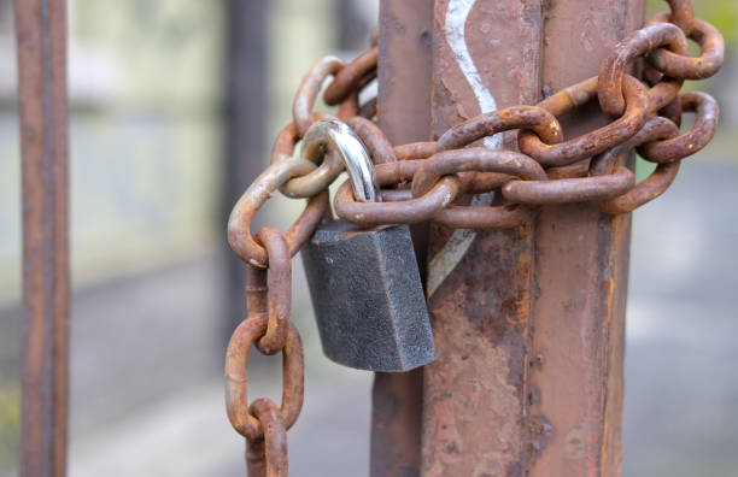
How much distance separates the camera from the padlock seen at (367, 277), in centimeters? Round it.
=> 37 centimeters
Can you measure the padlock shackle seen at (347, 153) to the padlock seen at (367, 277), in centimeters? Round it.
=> 4 centimeters
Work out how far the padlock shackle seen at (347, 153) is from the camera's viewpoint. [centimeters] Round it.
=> 36 centimeters
